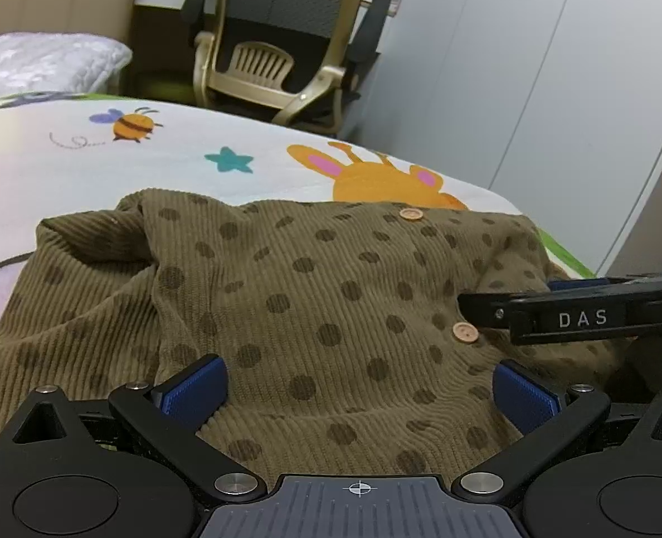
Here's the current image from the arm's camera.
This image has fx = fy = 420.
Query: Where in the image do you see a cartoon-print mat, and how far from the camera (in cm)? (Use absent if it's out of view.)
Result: column 23, row 173, 23.4 cm
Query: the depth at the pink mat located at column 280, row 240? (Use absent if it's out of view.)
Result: absent
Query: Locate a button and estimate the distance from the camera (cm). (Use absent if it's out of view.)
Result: column 465, row 332, 18.7 cm
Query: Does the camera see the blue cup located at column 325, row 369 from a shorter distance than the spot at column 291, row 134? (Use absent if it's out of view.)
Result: absent
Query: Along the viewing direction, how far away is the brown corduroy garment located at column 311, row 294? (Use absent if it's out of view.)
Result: Estimated at 16.8 cm.
